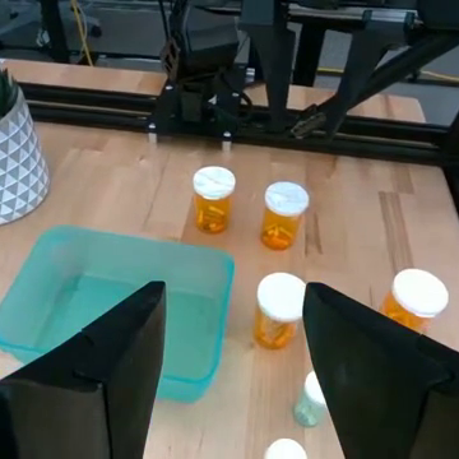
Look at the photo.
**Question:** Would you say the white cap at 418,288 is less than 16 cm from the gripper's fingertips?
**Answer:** Nope

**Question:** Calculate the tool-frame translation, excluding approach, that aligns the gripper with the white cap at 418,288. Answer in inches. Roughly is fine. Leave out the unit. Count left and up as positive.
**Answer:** (-7, -4)

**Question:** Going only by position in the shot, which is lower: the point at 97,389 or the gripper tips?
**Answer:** The point at 97,389

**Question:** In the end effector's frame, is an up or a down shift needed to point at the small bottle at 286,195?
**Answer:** down

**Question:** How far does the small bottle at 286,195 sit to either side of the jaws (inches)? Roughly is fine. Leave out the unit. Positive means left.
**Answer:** -3

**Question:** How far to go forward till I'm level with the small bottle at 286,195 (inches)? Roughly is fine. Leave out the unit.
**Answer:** 13

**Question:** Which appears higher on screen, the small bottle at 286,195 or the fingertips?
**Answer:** The small bottle at 286,195

